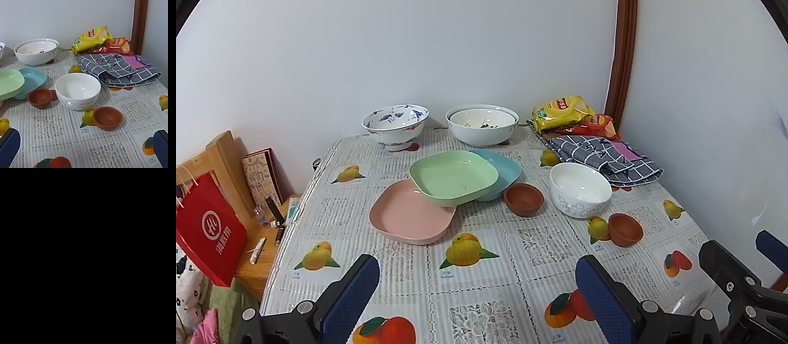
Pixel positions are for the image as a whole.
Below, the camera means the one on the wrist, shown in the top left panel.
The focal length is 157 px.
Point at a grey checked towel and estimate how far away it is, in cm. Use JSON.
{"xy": [119, 70], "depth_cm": 55.0}
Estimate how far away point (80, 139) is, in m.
0.34
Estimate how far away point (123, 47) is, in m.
0.64
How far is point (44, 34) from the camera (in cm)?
71.7
